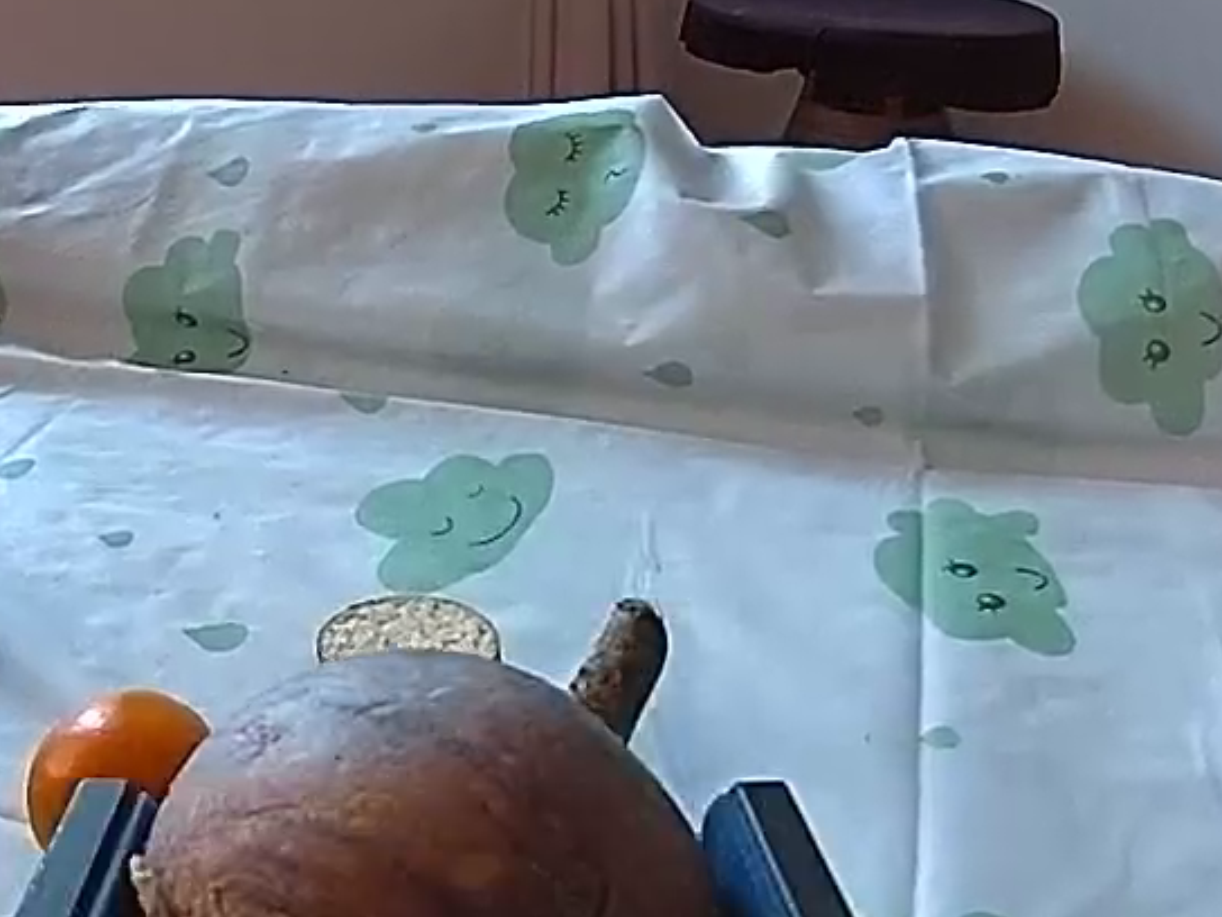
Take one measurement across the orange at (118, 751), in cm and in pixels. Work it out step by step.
Real span ≈ 3.2 cm
Endpoints: (25, 794), (199, 714)
Span in the image = √((199 - 25)² + (794 - 714)²) = 192 px
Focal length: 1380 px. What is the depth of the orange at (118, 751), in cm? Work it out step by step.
Depth = focal length × real span / span in the image = 1380 × 3.2 / 192 = 23.0 cm
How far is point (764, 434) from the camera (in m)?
0.360
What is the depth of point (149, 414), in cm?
39.0
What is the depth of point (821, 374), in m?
0.359
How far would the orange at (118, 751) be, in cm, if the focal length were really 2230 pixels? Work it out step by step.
Depth = focal length × real span / span in the image = 2230 × 3.2 / 192 = 37.2 cm
